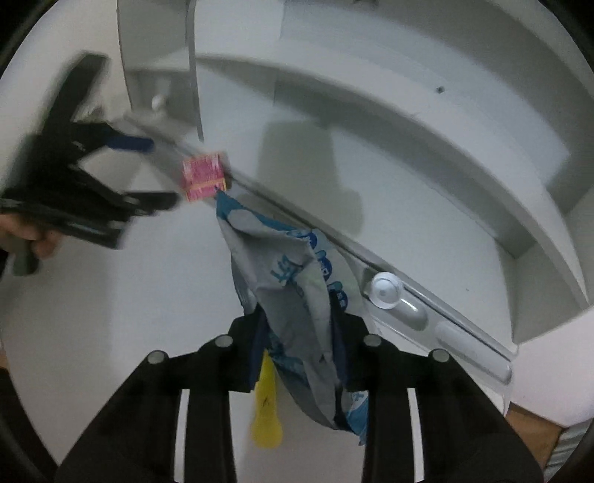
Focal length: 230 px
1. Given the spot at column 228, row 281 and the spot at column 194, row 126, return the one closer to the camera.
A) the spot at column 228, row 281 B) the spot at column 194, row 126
A
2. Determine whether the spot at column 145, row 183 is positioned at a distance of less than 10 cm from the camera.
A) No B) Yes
A
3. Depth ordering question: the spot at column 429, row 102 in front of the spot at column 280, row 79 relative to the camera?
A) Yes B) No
A
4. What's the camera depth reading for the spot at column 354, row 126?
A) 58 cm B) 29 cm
B
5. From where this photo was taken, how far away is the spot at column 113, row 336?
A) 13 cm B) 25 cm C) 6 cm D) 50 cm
A
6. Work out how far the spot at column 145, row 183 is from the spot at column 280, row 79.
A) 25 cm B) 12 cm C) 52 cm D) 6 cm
A
